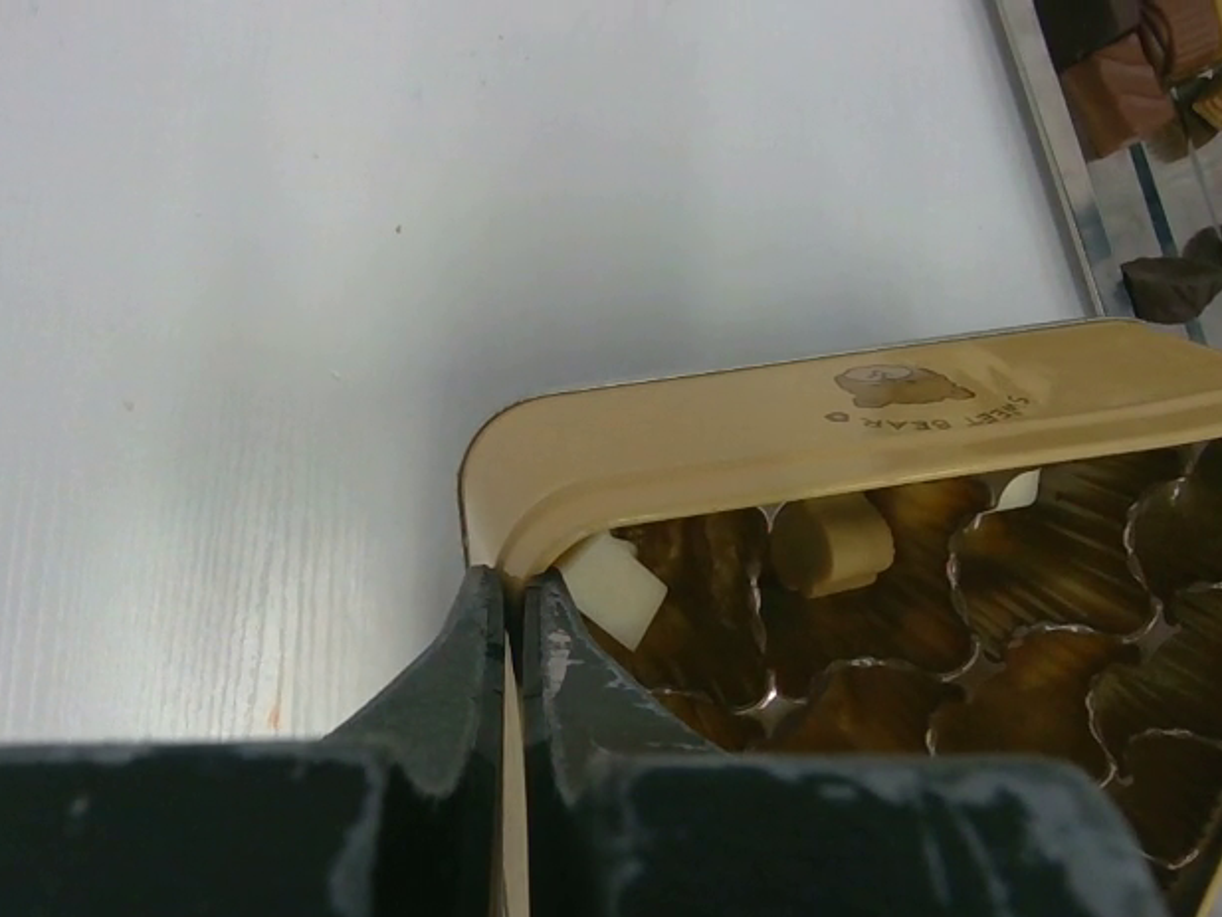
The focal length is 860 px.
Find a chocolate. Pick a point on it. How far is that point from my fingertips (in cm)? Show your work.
Where the fingertips would meet: pixel (519, 585), depth ≈ 14.9 cm
Chocolate: pixel (1173, 286), depth ≈ 28.3 cm
Forward = object depth − fingertip depth = 28.3 − 14.9 = 13.4 cm
Right of the fingertips ≈ 21.7 cm
Down from the fingertips ≈ -8.3 cm
Straight-line distance = √(forward² + right² + down²) = √(13.4² + 21.7² + (-8.3)²) = 26.8 cm
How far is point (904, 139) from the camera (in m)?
0.295
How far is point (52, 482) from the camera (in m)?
0.247
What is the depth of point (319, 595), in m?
0.257
